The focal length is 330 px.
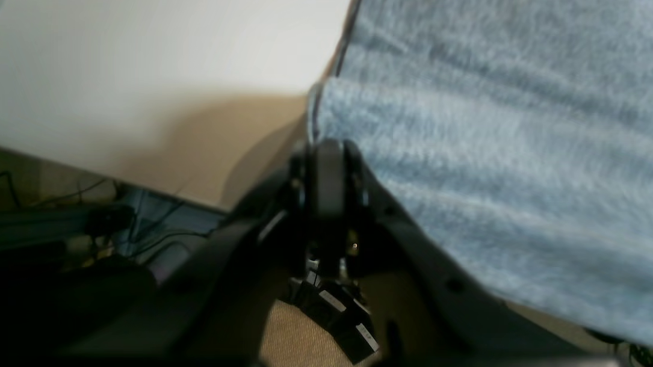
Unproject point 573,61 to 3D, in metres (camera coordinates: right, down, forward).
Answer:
(0.162, -0.080, 0.214)

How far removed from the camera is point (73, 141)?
0.189 metres

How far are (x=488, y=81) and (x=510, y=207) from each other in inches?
3.19

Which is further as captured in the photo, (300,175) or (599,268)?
(599,268)

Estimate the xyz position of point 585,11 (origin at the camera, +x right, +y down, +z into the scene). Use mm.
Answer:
(173, -115, 216)

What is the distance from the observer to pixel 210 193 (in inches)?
7.79

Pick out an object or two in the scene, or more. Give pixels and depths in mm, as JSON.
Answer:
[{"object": "t-shirt", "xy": [521, 139], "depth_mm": 206}]

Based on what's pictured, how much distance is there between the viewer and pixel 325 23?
0.200 meters

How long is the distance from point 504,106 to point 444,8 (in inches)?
2.91

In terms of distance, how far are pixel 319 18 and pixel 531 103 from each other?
0.146 metres

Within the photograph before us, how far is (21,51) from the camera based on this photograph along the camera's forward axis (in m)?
0.187

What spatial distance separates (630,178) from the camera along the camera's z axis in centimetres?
20.9

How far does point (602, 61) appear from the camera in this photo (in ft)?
0.705

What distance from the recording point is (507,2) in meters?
0.211

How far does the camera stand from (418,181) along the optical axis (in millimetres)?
197

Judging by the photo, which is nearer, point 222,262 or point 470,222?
point 222,262

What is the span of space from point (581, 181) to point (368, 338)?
75.2 cm

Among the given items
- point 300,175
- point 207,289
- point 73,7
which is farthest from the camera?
point 73,7
